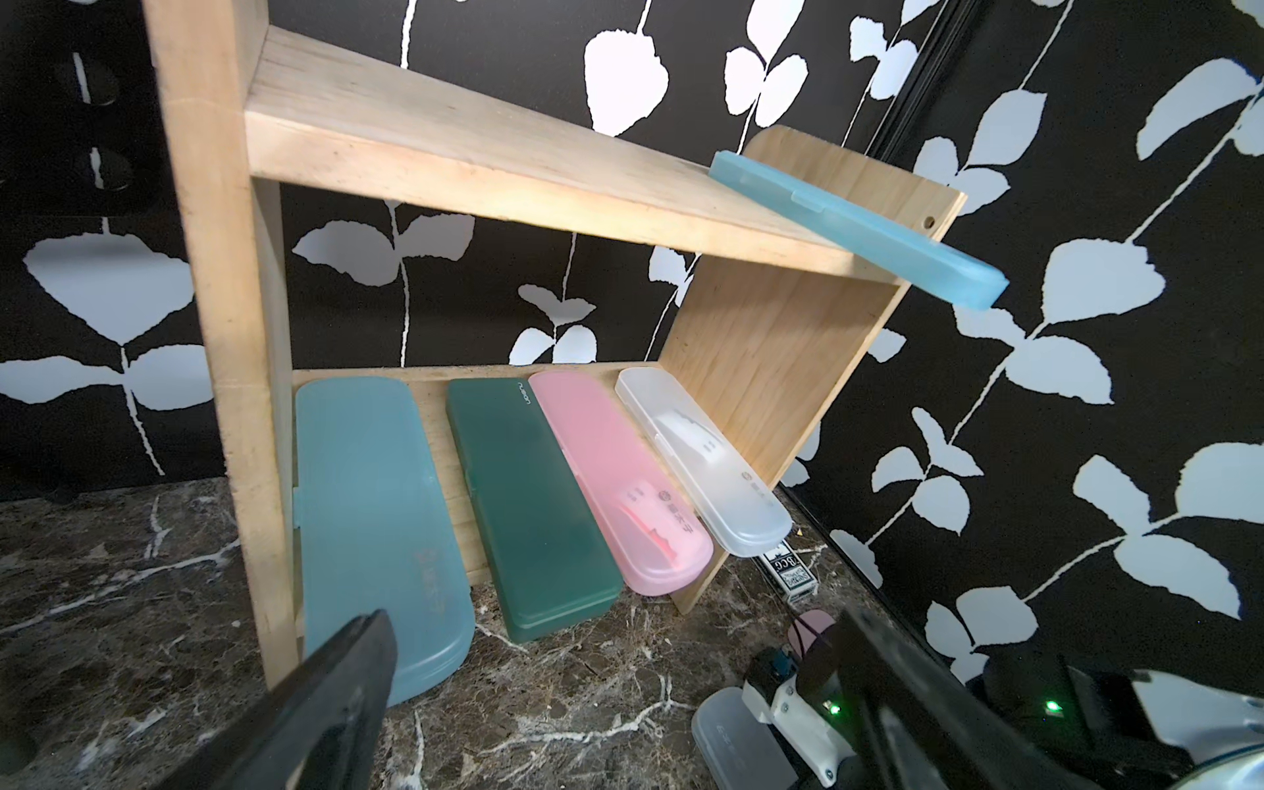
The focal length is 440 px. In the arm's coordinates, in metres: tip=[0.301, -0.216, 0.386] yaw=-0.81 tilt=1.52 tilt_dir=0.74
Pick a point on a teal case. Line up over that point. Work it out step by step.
Teal case: pixel (370, 511)
Going straight down, the gripper lands: below the image
Error right in the image ≈ -0.107 m
Error up in the image ≈ 0.132 m
Image right, in the arm's axes = (cos(yaw), sin(yaw)) = (cos(-0.81), sin(-0.81)) = (0.689, -0.724)
Image up, in the arm's axes = (-sin(yaw), cos(yaw)) = (0.724, 0.689)
Move = error right · image right + error up · image up = -0.107 · (0.689, -0.724) + 0.132 · (0.724, 0.689) = (0.022, 0.168) m
New position = tip + move = (0.301, -0.216) + (0.022, 0.168) = (0.323, -0.048) m
Length of the move = √(0.022² + 0.168²) = 0.169 m
Lined up before moving (within 0.02 m)? 0.169 ≥ 0.02, so no
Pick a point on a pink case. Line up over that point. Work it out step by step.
Pink case: pixel (652, 528)
Going straight down, the gripper lands: below the image
Error right in the image ≈ 0.068 m
Error up in the image ≈ 0.167 m
Image right, in the arm's axes = (cos(yaw), sin(yaw)) = (cos(-0.81), sin(-0.81)) = (0.689, -0.724)
Image up, in the arm's axes = (-sin(yaw), cos(yaw)) = (0.724, 0.689)
Move = error right · image right + error up · image up = 0.068 · (0.689, -0.724) + 0.167 · (0.724, 0.689) = (0.168, 0.066) m
New position = tip + move = (0.301, -0.216) + (0.168, 0.066) = (0.469, -0.150) m
Length of the move = √(0.168² + 0.066²) = 0.180 m
Lined up before moving (within 0.02 m)? 0.180 ≥ 0.02, so no
